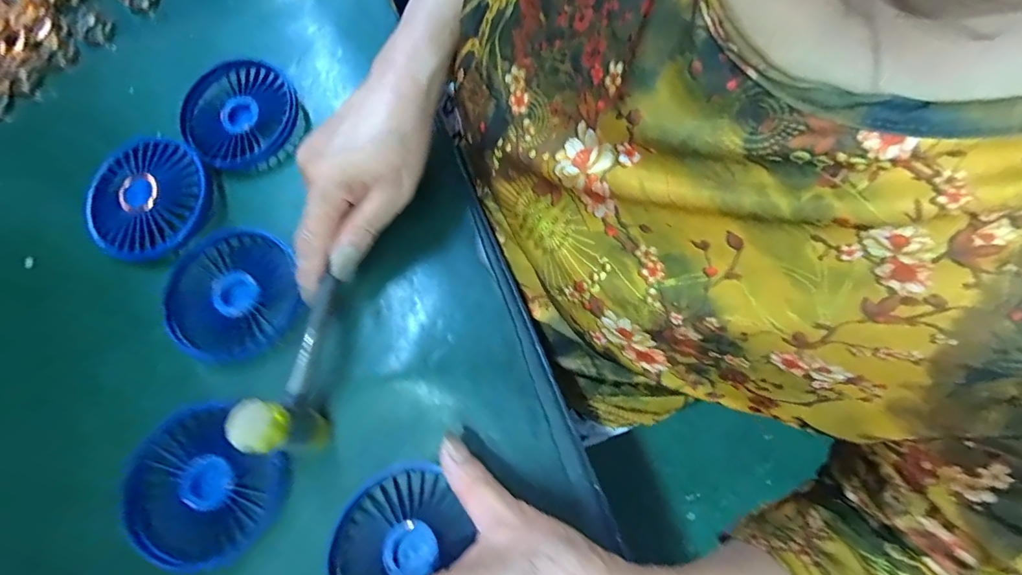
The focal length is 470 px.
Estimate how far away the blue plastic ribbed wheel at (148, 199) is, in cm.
32.8
